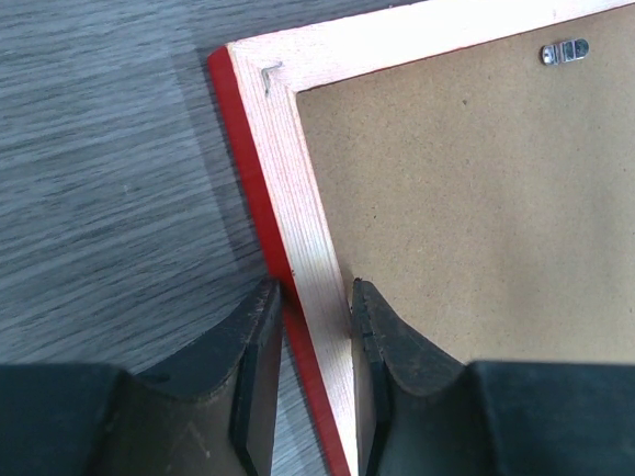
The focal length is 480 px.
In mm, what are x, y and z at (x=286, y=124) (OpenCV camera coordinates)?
(-9, -32, 134)

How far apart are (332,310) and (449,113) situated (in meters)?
0.08

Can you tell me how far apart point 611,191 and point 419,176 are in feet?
0.37

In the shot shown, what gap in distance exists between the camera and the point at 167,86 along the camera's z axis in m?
0.13

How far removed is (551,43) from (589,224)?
0.266 ft

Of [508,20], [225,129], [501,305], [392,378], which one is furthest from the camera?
[501,305]

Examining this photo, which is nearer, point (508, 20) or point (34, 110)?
point (34, 110)

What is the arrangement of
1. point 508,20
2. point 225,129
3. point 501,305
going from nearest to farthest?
1. point 225,129
2. point 508,20
3. point 501,305

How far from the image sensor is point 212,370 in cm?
7.8

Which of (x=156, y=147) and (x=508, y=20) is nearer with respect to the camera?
(x=156, y=147)

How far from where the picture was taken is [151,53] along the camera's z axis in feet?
0.41

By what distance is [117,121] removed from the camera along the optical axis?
124 millimetres

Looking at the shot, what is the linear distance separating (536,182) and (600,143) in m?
0.04

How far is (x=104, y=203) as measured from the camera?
0.412 ft

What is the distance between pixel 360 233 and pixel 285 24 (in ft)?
0.22

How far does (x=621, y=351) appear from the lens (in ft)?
0.77

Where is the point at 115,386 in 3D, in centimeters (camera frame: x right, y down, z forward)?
(-1.6, 1.2, 3.8)

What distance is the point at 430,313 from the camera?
0.17 m

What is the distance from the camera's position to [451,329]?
0.18 meters

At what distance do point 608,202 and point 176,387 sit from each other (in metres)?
0.21

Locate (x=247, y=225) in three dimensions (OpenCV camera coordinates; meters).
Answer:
(-0.021, -0.004, 0.145)

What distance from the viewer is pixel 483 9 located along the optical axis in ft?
0.53

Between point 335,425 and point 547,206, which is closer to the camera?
point 335,425
